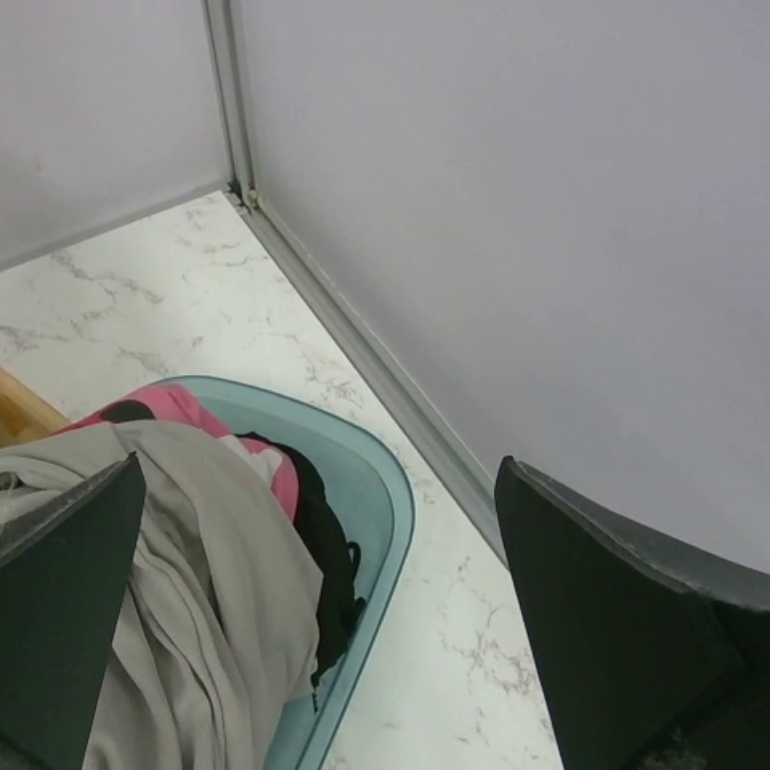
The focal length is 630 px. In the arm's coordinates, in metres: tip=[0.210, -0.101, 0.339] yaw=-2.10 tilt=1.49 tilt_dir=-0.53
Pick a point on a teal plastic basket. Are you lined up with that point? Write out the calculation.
Teal plastic basket: at (400, 499)
Spot straight below the gripper: (339, 681)
Gap right in the image ≈ 0.042 m
Gap up in the image ≈ 0.107 m
Image right, in the arm's axes = (cos(yaw), sin(yaw)) = (cos(-2.10), sin(-2.10)) = (-0.505, -0.863)
Image up, in the arm's axes = (-sin(yaw), cos(yaw)) = (0.863, -0.505)
Move = gap right · image right + gap up · image up = 0.042 · (-0.505, -0.863) + 0.107 · (0.863, -0.505) = (0.071, -0.090) m
New position = tip + move = (0.210, -0.101) + (0.071, -0.090) = (0.281, -0.191) m
Length of the move = √(0.071² + (-0.090)²) = 0.115 m
Lined up (within 0.02 m)? 0.115 ≥ 0.02, so no
